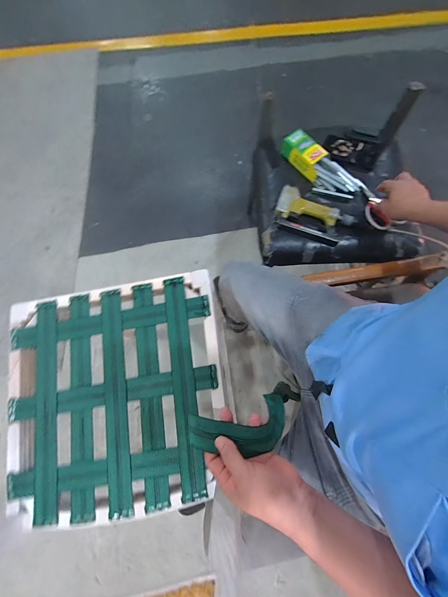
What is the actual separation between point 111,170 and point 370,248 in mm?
1426

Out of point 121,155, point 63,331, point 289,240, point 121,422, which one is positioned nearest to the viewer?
point 121,422

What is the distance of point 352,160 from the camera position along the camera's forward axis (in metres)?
0.726

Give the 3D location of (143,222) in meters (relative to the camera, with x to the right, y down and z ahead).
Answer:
(-0.432, -0.405, 1.324)

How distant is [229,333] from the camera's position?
109.1cm

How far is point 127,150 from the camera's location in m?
1.480

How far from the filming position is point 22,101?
1.705m

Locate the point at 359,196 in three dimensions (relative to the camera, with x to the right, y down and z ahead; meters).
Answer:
(0.392, -0.294, 0.717)

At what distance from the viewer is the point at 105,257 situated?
3.954 feet

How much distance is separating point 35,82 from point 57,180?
0.754 meters

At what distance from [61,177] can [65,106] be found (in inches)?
22.08

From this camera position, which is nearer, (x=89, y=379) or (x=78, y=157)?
(x=89, y=379)

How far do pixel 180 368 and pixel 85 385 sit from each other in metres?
0.199

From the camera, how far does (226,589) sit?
25.7 centimetres

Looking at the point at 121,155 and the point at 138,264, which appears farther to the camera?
the point at 121,155

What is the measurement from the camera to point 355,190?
2.371 feet

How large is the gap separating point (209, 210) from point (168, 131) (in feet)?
2.215

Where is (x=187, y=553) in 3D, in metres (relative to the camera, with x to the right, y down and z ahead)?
(-0.134, 0.940, 0.912)

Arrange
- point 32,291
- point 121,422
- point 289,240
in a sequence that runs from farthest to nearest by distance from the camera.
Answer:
point 32,291, point 289,240, point 121,422

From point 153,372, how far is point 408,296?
714 millimetres

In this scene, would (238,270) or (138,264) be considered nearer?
(238,270)

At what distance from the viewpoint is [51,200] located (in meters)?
1.387

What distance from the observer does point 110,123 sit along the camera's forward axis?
1515 mm
